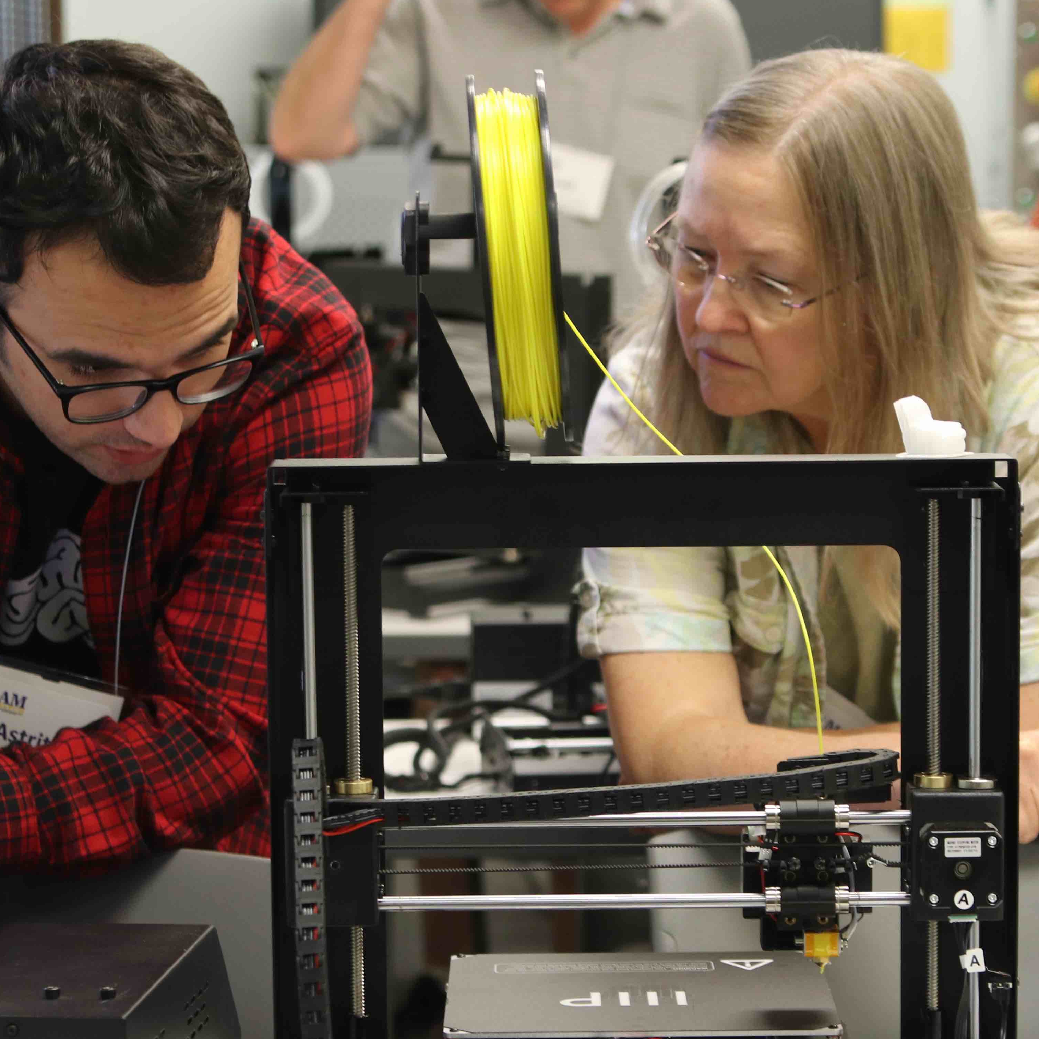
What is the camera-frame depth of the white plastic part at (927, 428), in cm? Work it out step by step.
Edges: (900, 431), (966, 431)
Real span across the view ~ 4.0 cm
Span in the image = 966 - 900 = 66 px
Focal length ~ 1890 px
Depth = focal length * real span / span in the image = 1890 * 4.0 / 66 = 114.5 cm
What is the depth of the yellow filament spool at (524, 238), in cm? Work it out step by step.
Edges: (506, 88), (537, 431)
Real span across the view ~ 18.7 cm
Span in the image = sqrt((537 - 506)**2 + (431 - 88)**2) = 344 px
Depth = focal length * real span / span in the image = 1890 * 18.7 / 344 = 102.7 cm
